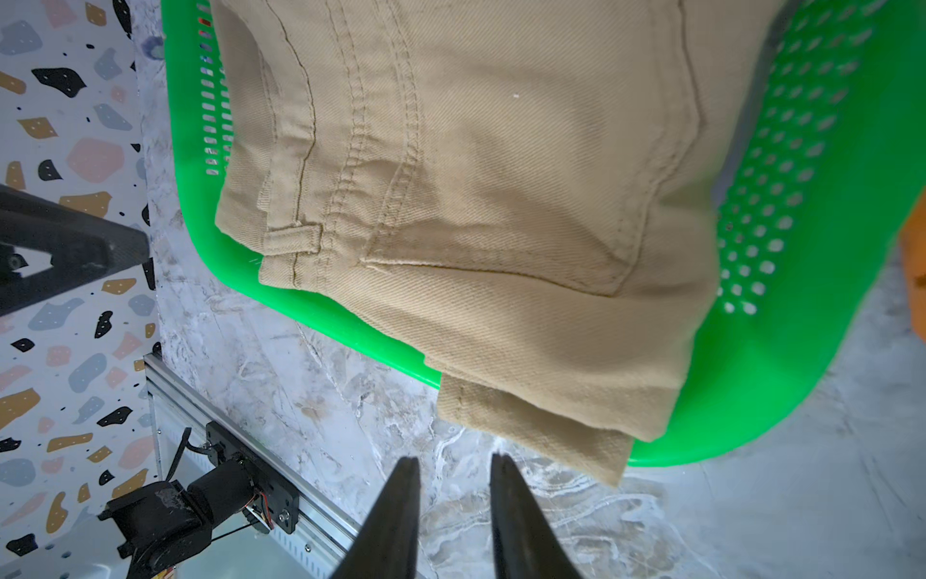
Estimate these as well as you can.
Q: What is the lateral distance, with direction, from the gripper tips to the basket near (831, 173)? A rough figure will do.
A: Seen from the wrist camera, the basket near (831, 173) is offset from the fingertips by 4 in right.
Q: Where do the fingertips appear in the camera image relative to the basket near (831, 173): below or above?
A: In the camera image, the fingertips are below the basket near (831, 173).
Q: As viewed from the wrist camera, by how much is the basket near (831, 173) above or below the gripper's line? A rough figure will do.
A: The vertical component of the basket near (831, 173)'s offset from the gripper axis, in the wrist image, is 3 in up.
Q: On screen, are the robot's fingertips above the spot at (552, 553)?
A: Yes.
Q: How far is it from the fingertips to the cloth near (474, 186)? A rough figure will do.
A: The gap between the jaw tips and the cloth near (474, 186) is about 4 in.
